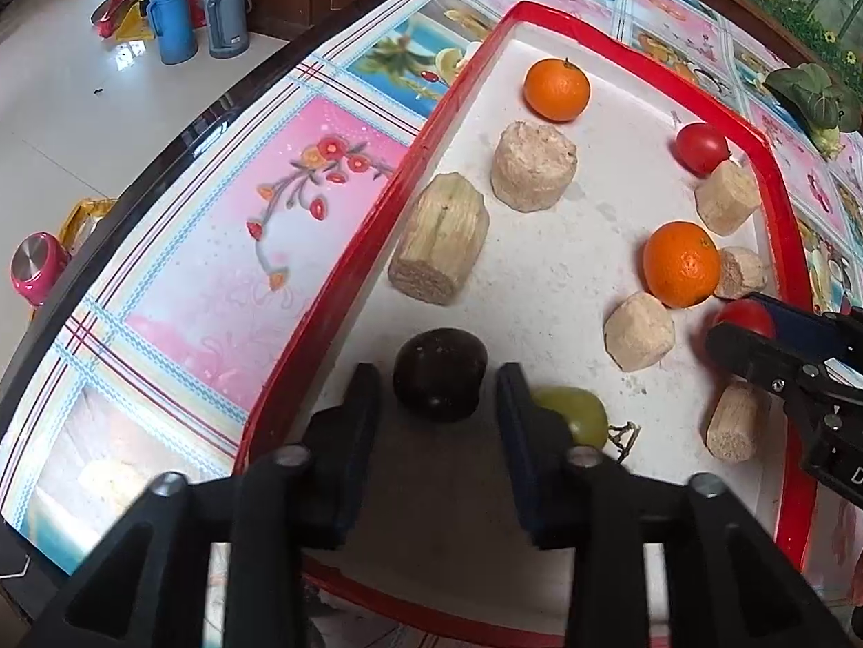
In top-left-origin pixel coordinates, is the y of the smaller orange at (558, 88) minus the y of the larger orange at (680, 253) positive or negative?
Negative

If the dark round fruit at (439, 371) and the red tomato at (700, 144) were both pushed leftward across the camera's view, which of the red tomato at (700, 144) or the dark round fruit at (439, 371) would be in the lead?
The dark round fruit

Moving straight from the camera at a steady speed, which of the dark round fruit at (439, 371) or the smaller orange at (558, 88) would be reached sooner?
The dark round fruit

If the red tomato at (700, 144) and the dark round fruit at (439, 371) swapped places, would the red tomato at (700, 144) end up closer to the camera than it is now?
Yes

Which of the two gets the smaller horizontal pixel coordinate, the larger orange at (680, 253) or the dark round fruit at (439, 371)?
The dark round fruit

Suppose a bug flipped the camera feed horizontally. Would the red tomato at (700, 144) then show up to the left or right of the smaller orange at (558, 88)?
Left

